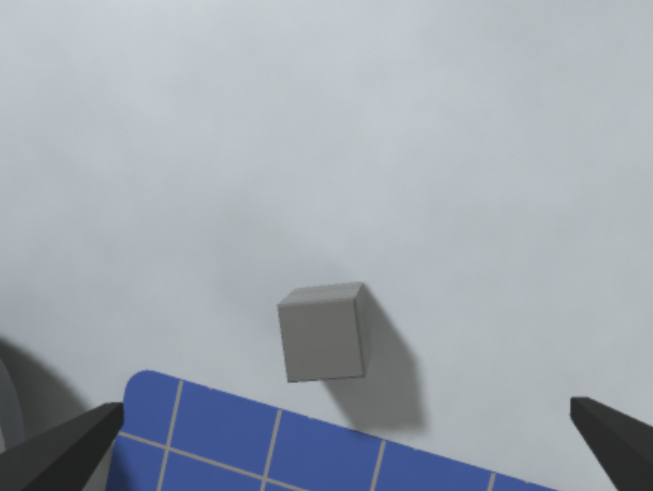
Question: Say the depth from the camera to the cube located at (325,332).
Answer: 17.1 cm.

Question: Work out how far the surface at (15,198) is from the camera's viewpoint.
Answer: 21.8 cm.

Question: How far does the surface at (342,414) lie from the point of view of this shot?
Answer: 20.4 cm.

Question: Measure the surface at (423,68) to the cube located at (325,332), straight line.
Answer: 10.3 cm.

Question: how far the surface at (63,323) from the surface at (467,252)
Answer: 17.2 cm.

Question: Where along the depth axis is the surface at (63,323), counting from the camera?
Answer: 22.1 cm.

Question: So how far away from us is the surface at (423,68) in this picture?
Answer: 18.0 cm.

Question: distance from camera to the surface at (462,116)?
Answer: 18.0 cm.

